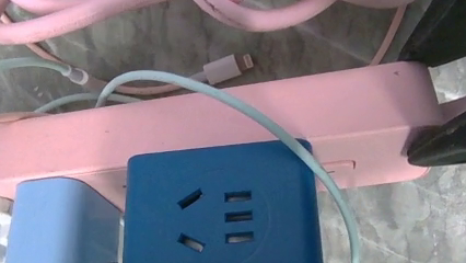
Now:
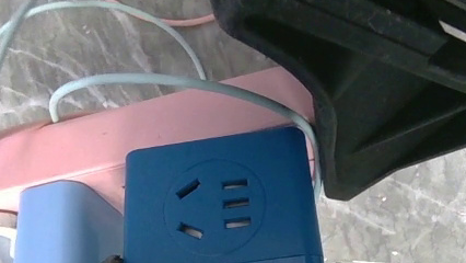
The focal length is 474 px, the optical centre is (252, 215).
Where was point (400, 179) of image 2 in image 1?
[416, 257]
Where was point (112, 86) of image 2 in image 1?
hidden
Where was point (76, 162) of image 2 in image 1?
moved
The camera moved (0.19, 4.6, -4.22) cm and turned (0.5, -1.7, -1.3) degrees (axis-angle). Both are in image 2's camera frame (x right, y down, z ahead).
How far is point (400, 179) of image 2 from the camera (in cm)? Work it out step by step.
Match in image 1: (416, 257)
Lens distortion: small
Corrected for the turn = (416, 257) rotated by (-0.5, 1.7, 1.3) degrees = (431, 266)
Disparity in y = 266 − 179 = 87 px
Pixels from centre = 266 − 215 = 51 px
Depth = (focal length × move down − pixels from centre × move ahead) / disparity = (474 × 4.6 − 51 × (-4.22)) / 87 = (2180.4 − (-215.22)) / 87 = 2395.62 / 87 = 27.5 cm
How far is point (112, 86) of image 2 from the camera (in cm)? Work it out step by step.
Match in image 1: hidden, so can't triangulate
Depth by eye ≈ 27.1 cm
